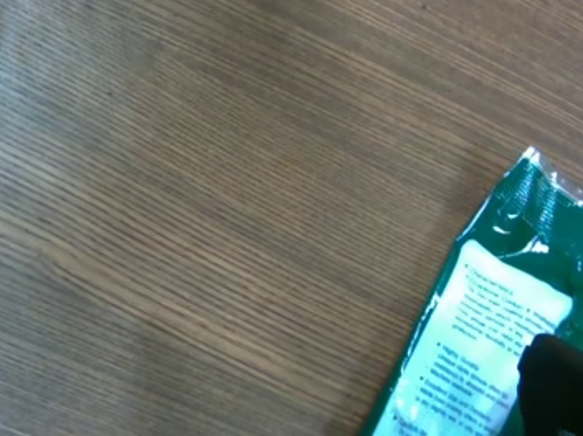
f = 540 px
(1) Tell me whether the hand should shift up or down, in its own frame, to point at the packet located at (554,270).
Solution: Down
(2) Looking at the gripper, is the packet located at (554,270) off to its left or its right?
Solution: Right
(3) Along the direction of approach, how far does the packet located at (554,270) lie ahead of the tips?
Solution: ~11.3cm
